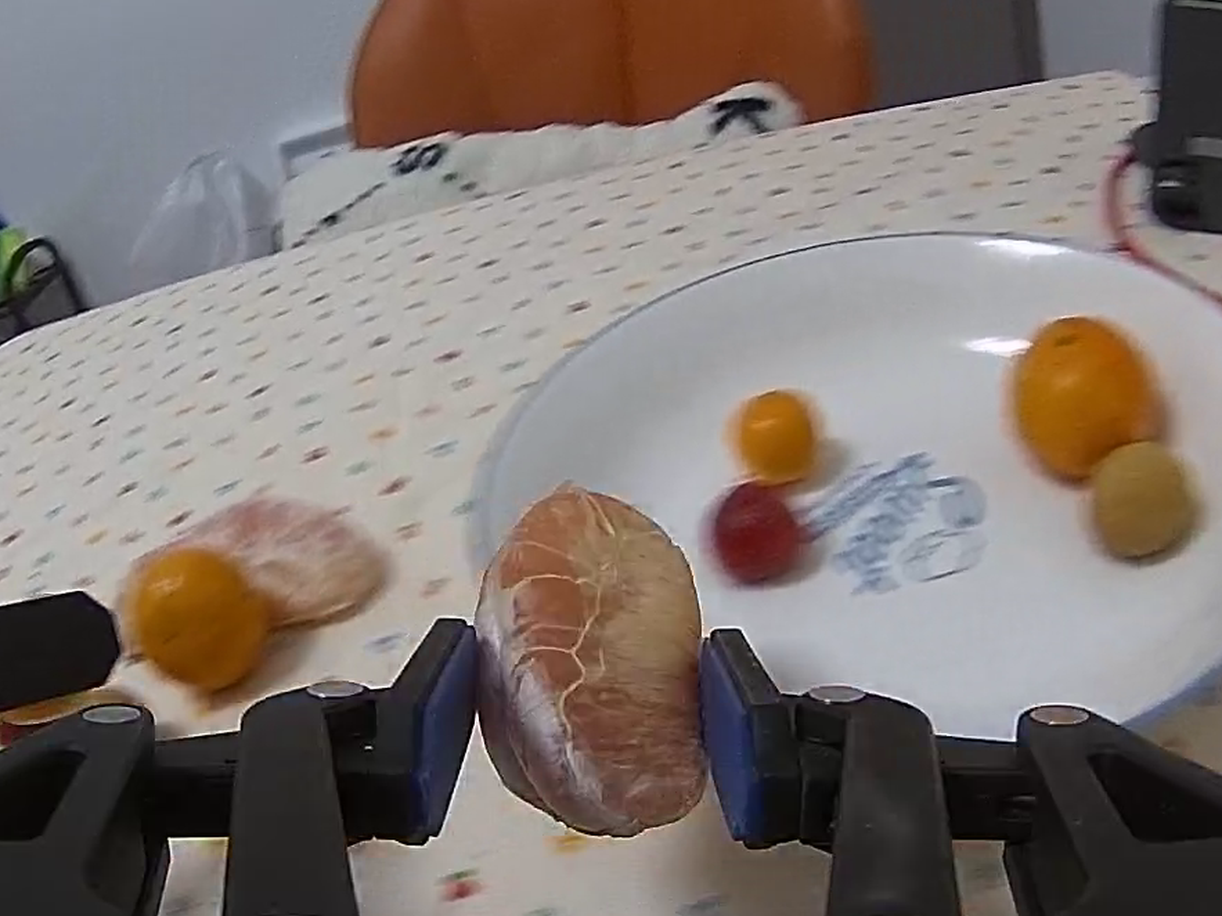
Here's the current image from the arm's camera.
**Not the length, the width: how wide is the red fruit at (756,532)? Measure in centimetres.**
I'd estimate 2.3 centimetres.

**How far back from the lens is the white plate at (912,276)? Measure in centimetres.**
The camera is 30.6 centimetres from the white plate at (912,276).

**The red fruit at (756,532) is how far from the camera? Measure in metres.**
Close to 0.242 metres.

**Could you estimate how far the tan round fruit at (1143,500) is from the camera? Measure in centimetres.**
Roughly 21.2 centimetres.

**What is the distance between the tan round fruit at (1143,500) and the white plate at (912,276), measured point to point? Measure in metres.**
Around 0.116 metres, point to point.

